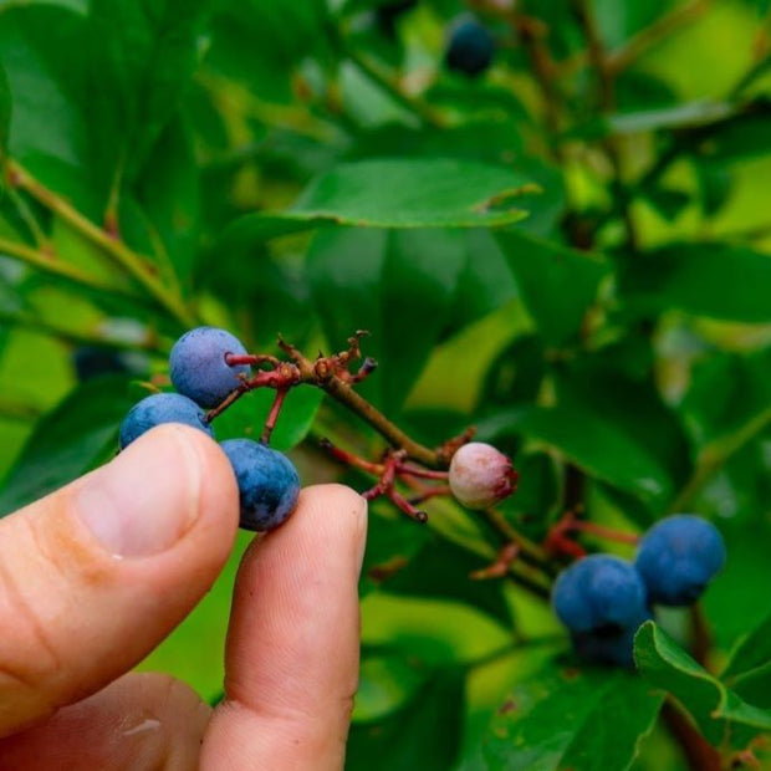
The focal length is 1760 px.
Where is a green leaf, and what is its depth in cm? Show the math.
Pixel: (396, 198)
Edges: (224, 233), (532, 185)
Size in the image = √((532 - 224)² + (233 - 185)²) = 312 px
Real size ≈ 4.8 cm
Depth = focal length × real size / size in the image = 1760 × 4.8 / 312 = 27.1 cm
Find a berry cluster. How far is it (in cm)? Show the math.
Pixel: (209, 392)
Edges: (172, 350), (281, 521)
Size in the image = √((281 - 172)² + (521 - 350)²) = 203 px
Real size ≈ 2.6 cm
Depth = focal length × real size / size in the image = 1760 × 2.6 / 203 = 22.5 cm
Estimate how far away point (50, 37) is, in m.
0.288
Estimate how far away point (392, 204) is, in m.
0.266
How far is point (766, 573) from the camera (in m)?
0.320
